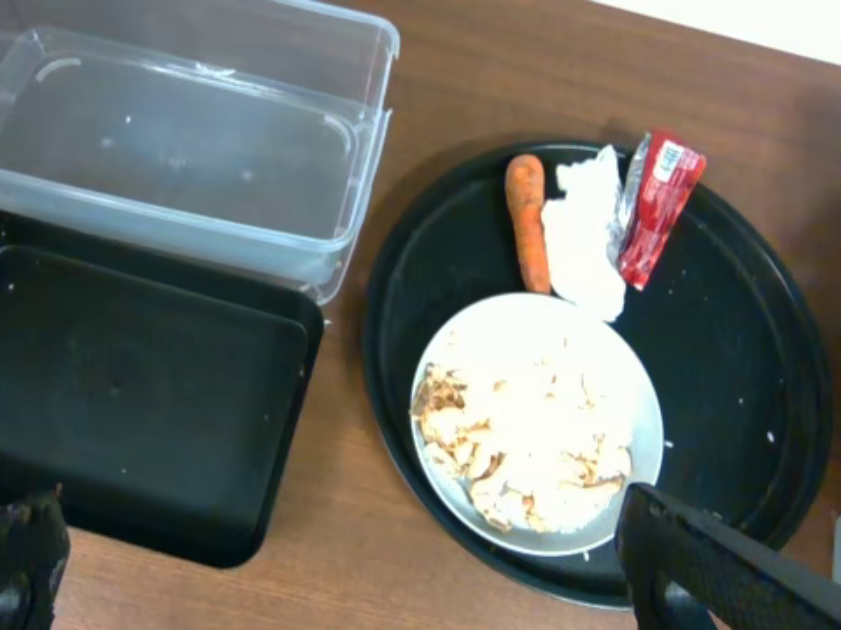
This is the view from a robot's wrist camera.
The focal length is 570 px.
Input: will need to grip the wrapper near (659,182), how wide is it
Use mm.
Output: 48 millimetres
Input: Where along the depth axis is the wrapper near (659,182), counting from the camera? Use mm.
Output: 474 millimetres
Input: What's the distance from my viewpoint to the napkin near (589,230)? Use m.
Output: 0.464 metres
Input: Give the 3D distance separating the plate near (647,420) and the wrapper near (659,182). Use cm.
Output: 20.2 centimetres
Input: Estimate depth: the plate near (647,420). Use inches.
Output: 16.5 inches
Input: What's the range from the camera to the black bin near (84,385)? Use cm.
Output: 40.9 centimetres
